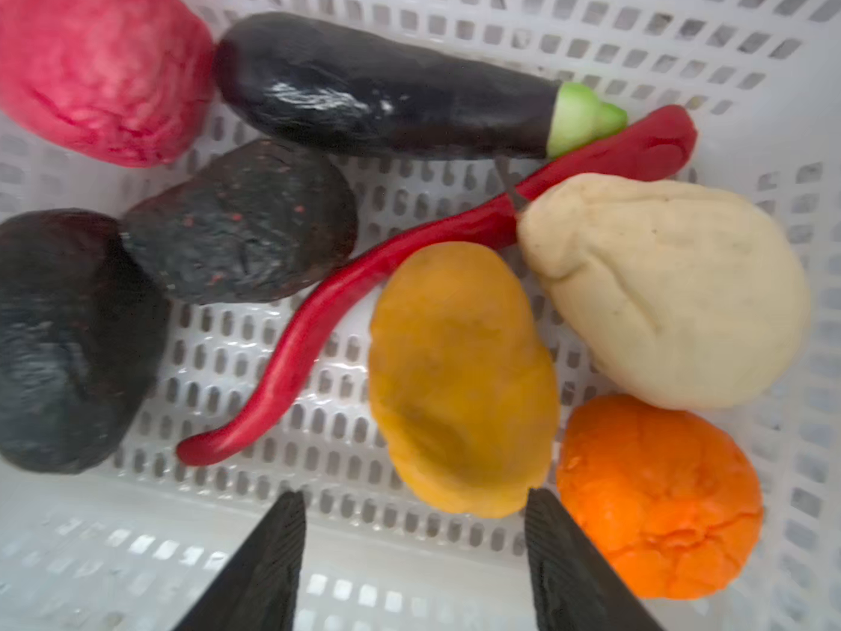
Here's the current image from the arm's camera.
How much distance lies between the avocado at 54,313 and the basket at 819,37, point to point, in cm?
About 25.3 cm.
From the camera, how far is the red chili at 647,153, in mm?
About 155 mm.
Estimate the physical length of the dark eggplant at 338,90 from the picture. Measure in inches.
About 5.5 in.
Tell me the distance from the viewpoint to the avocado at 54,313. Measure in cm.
About 12.8 cm.
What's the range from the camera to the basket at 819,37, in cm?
About 12.6 cm.
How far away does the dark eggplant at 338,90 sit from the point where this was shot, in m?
About 0.140 m.
